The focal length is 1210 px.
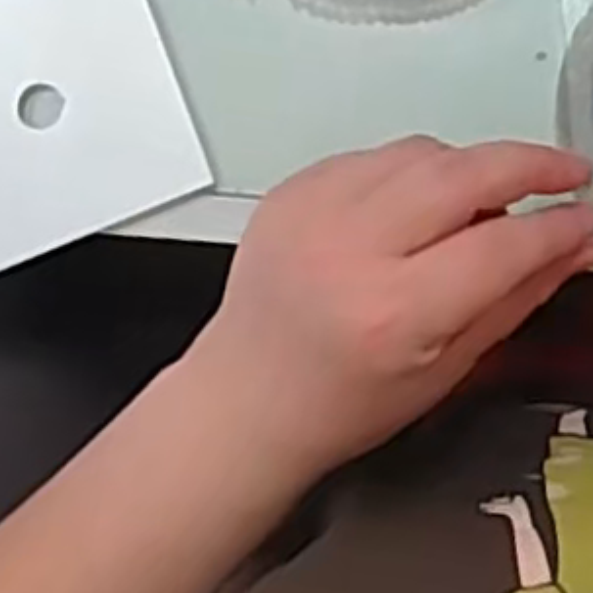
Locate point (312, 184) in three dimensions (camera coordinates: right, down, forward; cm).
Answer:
(0.5, -3.3, 35.8)

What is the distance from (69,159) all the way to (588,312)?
0.483m

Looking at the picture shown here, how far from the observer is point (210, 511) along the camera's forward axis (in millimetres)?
363

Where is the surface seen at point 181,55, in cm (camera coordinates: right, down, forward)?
(-4.1, -8.5, 42.6)

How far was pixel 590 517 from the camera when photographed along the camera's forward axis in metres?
0.318

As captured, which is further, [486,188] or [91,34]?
[91,34]

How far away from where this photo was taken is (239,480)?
0.360 m

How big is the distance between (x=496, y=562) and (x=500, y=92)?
169 millimetres

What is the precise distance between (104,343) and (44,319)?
3.1cm

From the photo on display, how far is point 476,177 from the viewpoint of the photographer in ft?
1.105

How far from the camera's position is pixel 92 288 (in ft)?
1.735

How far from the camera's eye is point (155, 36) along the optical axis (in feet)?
1.402

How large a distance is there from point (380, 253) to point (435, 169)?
29mm

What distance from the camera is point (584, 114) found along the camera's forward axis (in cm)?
36.2

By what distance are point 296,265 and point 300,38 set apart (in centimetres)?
10.8

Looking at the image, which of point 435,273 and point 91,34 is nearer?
point 435,273

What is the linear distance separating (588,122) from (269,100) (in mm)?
118

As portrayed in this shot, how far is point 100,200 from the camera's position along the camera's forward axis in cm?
43.6

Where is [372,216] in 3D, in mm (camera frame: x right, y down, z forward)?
(21, -23, 340)

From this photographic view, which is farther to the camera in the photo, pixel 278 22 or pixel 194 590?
pixel 278 22

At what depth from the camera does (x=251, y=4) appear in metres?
0.425
